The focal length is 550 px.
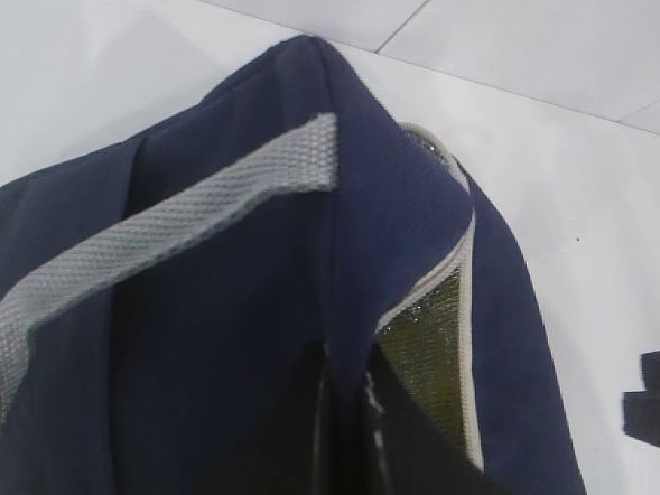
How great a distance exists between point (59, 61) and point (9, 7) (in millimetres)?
44

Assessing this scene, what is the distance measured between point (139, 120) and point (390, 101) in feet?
0.784

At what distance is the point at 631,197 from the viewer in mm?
693

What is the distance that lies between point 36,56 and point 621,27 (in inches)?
20.15

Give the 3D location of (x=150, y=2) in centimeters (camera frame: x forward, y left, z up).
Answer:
(40.8, 13.2, 18.1)

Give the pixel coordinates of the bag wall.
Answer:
(254, 323)

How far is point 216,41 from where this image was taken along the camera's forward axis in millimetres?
428

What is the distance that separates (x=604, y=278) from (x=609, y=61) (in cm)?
23.3

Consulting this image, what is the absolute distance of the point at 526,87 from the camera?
620 mm

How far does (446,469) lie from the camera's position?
72 mm

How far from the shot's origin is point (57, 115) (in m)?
0.342

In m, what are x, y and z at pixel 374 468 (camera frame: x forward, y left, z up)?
(0.073, -0.006, -0.029)

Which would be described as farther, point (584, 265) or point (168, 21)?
point (584, 265)

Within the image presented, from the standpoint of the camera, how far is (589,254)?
1.981 feet

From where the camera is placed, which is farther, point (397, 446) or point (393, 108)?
point (393, 108)

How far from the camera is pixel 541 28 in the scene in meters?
0.521

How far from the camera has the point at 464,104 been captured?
57.3cm

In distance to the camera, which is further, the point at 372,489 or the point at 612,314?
the point at 612,314
